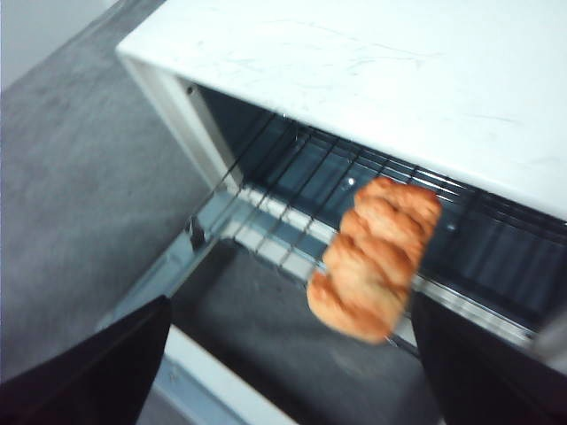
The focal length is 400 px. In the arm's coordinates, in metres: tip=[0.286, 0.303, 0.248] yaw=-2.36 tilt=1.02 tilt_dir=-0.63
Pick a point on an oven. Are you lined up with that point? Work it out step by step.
Oven: at (290, 104)
Spot straight below the gripper: (360, 420)
Offset right in the picture ≈ -0.003 m
Offset up in the picture ≈ 0.103 m
Picture right, in the arm's axes = (cos(yaw), sin(yaw)) = (cos(-2.36), sin(-2.36)) = (-0.710, -0.704)
Picture up, in the arm's axes = (-sin(yaw), cos(yaw)) = (0.704, -0.710)
Move = offset right × picture right + offset up × picture up = -0.003 × (-0.710, -0.704) + 0.103 × (0.704, -0.710) = (0.075, -0.071) m
New position = tip + move = (0.286, 0.303) + (0.075, -0.071) = (0.361, 0.232) m
Length of the move = √(0.075² + (-0.071)²) = 0.103 m
Lined up (within 0.02 m)? 0.103 ≥ 0.02, so no
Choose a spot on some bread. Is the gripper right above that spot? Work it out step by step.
Bread: at (373, 257)
Spot straight below the gripper: (360, 420)
Offset right in the picture ≈ 0.026 m
Offset up in the picture ≈ 0.064 m
Picture right, in the arm's axes = (cos(yaw), sin(yaw)) = (cos(-2.36), sin(-2.36)) = (-0.710, -0.704)
Picture up, in the arm's axes = (-sin(yaw), cos(yaw)) = (0.704, -0.710)
Move = offset right × picture right + offset up × picture up = 0.026 × (-0.710, -0.704) + 0.064 × (0.704, -0.710) = (0.027, -0.064) m
New position = tip + move = (0.286, 0.303) + (0.027, -0.064) = (0.313, 0.239) m
Length of the move = √(0.027² + (-0.064)²) = 0.069 m
Lined up (within 0.02 m)? 0.069 ≥ 0.02, so no
